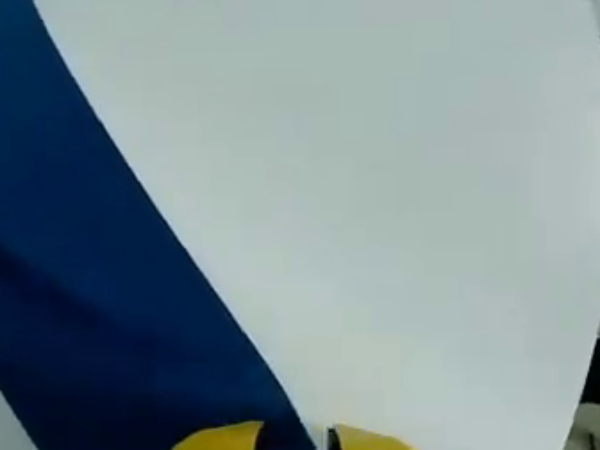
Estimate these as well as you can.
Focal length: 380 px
What's the range from the camera to the garment near 40,238?
Options: 0.17 metres | 0.28 metres | 0.11 metres | 0.07 metres
-> 0.11 metres
Calculate the distance from the white worktop near 379,113 to the spot at 461,165.
Options: 0.05 metres | 0.09 metres
-> 0.05 metres
Which sits closer to the camera, the spot at 84,299 or the spot at 416,277, in this frame?
Options: the spot at 84,299 | the spot at 416,277
-> the spot at 84,299
Give the depth of the white worktop near 379,113 relative to the camera.
Options: 0.17 metres | 0.10 metres
-> 0.17 metres
Depth estimate for the spot at 411,234, please.
Options: 0.29 metres | 0.16 metres
-> 0.16 metres
Tell me the distance between the camera and the spot at 268,290.
Options: 0.09 metres | 0.14 metres
-> 0.14 metres
How far is the spot at 299,72 from me, looking through this camera?
Options: 0.17 metres | 0.36 metres
-> 0.17 metres
